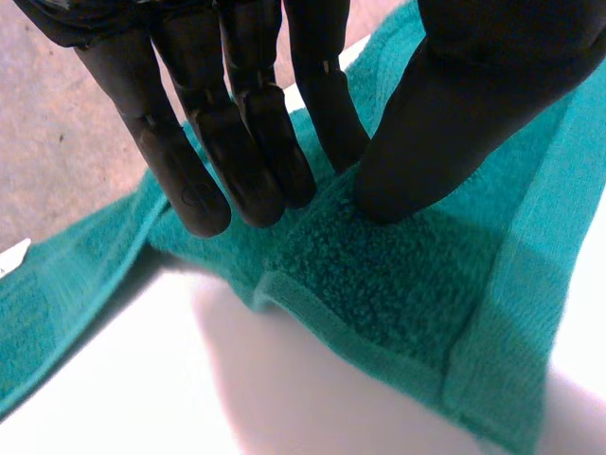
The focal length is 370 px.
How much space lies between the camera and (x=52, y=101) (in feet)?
1.46

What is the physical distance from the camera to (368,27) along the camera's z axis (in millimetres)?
635

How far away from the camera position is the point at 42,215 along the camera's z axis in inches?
18.34

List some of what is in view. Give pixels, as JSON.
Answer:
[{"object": "towel", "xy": [379, 285]}]

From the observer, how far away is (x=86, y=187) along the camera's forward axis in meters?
0.48

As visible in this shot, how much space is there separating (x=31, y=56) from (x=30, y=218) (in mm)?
191

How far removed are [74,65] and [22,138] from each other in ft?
0.35

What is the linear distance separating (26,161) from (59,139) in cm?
4.4

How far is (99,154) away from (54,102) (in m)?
0.07

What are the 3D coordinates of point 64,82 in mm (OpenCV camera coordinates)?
(-290, -179, 447)

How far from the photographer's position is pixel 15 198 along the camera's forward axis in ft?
1.47

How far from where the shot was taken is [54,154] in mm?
458

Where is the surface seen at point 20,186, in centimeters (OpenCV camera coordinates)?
(-34.5, -5.4, 44.8)

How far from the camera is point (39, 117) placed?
0.44 meters

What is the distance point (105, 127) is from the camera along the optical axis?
0.48m
